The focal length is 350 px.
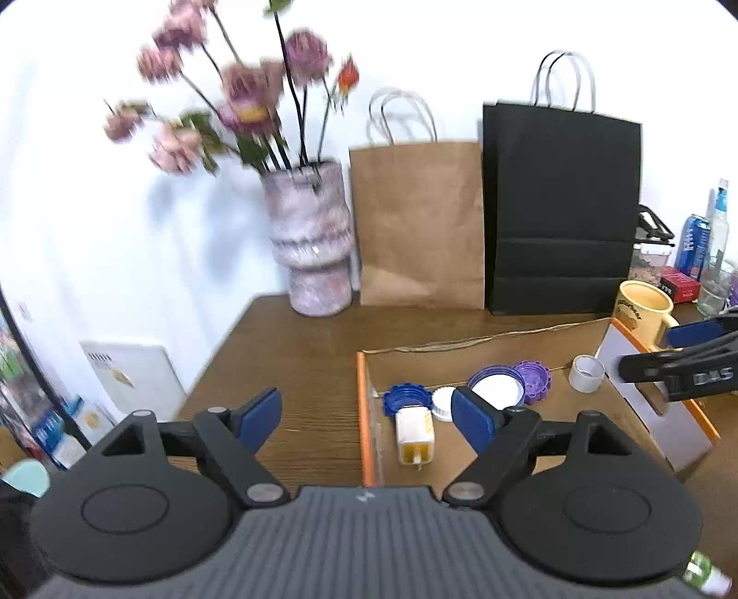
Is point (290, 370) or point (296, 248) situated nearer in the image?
point (290, 370)

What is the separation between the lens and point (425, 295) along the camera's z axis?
551mm

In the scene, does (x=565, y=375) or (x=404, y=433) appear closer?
(x=404, y=433)

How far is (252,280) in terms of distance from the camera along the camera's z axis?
2.218ft

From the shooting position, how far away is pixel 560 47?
0.384 m

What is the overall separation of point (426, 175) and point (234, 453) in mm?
487

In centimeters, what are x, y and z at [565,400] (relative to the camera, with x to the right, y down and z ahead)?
(23.2, 10.9, 34.6)

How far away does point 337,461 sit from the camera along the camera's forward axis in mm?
319

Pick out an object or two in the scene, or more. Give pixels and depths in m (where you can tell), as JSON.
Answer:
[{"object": "dark blue cap", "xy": [406, 395], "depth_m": 0.362}, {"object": "red box", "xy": [681, 286]}, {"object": "orange-edged cardboard box", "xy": [367, 415], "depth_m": 0.281}, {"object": "white cap", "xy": [444, 403]}, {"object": "clear tape roll", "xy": [586, 373]}, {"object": "yellow mug", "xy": [644, 311], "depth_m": 0.364}]

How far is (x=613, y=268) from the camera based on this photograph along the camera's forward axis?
1.497 ft

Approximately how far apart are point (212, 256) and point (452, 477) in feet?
1.984

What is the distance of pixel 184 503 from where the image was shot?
50 mm

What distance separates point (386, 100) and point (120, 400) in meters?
1.228

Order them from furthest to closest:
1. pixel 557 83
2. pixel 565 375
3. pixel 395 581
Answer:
pixel 557 83 > pixel 565 375 > pixel 395 581

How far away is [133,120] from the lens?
0.369 m

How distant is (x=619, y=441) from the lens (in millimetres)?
70

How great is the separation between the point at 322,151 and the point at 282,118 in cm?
9.2

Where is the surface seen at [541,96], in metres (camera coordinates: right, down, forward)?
(0.287, -0.350, 0.437)
